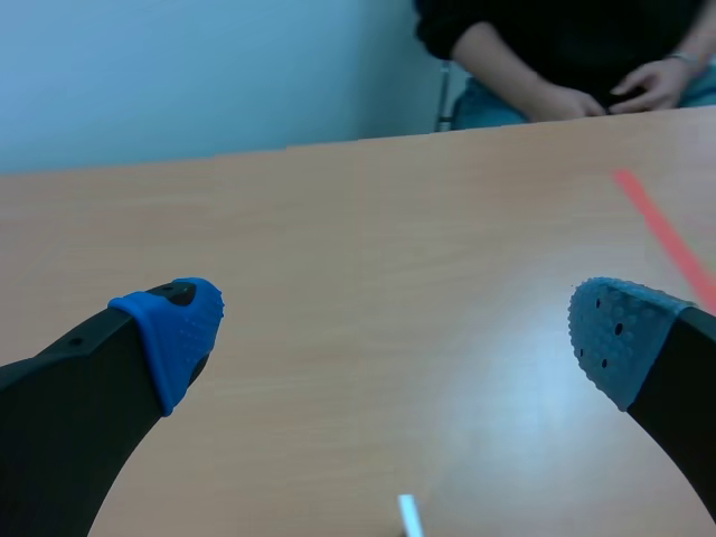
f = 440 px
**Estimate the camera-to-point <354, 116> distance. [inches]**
35.6 inches

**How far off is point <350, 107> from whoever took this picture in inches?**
35.0 inches

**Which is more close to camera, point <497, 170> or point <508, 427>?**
point <508, 427>

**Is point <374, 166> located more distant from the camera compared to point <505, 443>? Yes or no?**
yes

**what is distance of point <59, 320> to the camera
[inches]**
14.7 inches

